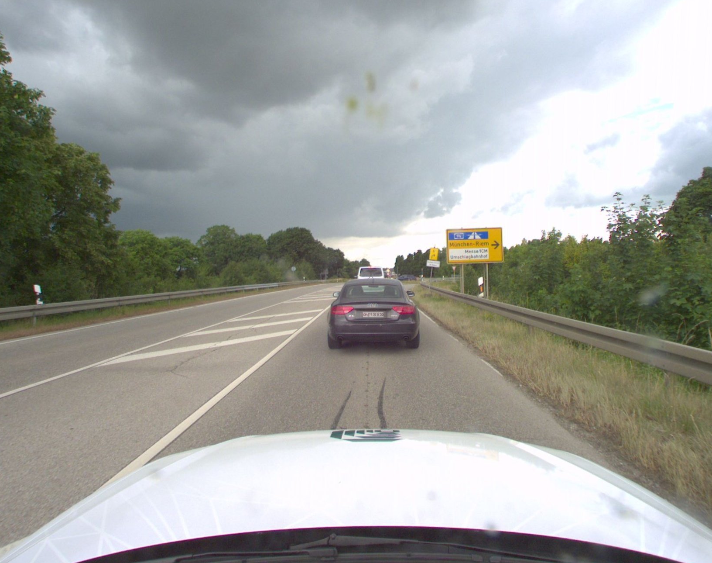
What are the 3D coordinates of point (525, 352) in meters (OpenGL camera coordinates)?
(2.64, -1.09, -6.59)

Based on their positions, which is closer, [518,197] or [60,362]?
[60,362]

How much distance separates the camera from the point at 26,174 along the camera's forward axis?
12.0m

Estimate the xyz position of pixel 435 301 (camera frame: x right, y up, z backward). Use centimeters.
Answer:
(345, -84, -1832)

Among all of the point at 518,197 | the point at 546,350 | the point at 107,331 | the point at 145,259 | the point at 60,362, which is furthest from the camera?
the point at 145,259

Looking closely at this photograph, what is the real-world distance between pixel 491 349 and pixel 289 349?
12.8ft

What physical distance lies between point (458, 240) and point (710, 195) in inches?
609

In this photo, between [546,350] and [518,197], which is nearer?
[546,350]

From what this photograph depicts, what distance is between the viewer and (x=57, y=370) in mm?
6906

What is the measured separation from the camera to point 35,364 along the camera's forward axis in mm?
7451

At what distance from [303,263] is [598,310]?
2767 inches

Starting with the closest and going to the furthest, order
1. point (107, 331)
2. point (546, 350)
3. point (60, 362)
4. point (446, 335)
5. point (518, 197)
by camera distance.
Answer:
1. point (546, 350)
2. point (60, 362)
3. point (446, 335)
4. point (107, 331)
5. point (518, 197)

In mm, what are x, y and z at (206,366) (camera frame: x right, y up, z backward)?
(-2495, -1397, -7136)

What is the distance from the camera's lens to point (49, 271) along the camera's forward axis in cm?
1562

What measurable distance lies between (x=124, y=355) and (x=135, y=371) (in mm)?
1676

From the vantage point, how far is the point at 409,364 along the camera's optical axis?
698cm

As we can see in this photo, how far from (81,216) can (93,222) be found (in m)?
0.62

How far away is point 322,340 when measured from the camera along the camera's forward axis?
31.8ft

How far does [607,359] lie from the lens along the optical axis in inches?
223

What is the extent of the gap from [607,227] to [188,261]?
72541 mm

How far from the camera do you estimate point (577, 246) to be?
29.7 metres

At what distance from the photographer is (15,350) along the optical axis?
28.9 feet
